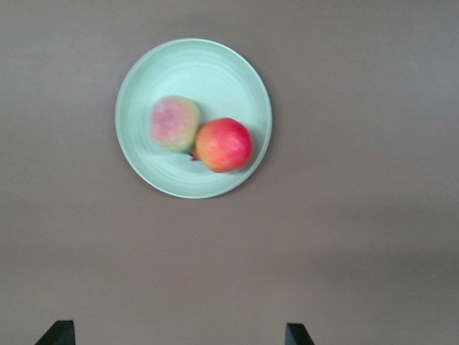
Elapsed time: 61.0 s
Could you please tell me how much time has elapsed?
61.0 seconds
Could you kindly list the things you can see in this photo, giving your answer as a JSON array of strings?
["pale green plate", "bright red fruit", "pale pink and yellow-green fruit", "dark gripper fingers", "grey-brown surface"]
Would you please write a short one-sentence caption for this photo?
Two fruits sit side by side on a pale green plate on a plain grey-brown surface.
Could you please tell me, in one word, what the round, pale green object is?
Plate
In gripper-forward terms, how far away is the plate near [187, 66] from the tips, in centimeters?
38.5
